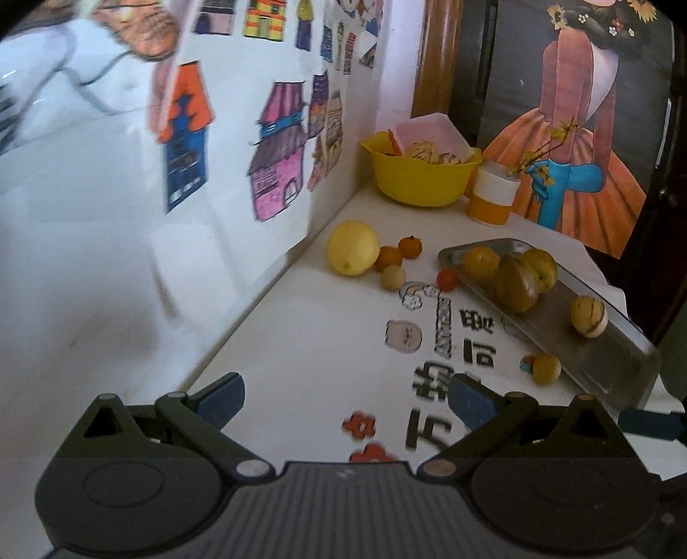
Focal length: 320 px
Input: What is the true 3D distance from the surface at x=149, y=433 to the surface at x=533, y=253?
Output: 39.9 cm
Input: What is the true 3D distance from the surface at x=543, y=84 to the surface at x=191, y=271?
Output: 91.4 cm
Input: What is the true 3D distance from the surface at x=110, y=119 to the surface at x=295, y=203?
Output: 19.5 cm
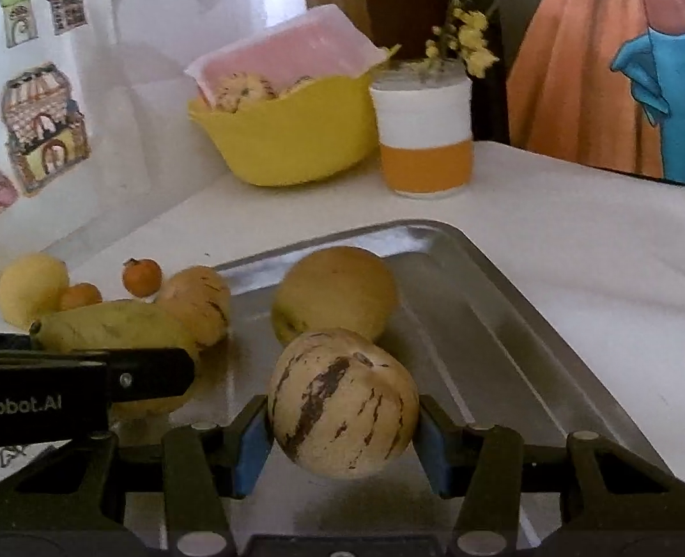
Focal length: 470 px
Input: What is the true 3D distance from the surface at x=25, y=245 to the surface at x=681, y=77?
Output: 76.5 cm
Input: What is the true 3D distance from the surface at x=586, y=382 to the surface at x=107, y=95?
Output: 43.6 cm
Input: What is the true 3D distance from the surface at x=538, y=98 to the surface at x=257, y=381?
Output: 59.5 cm
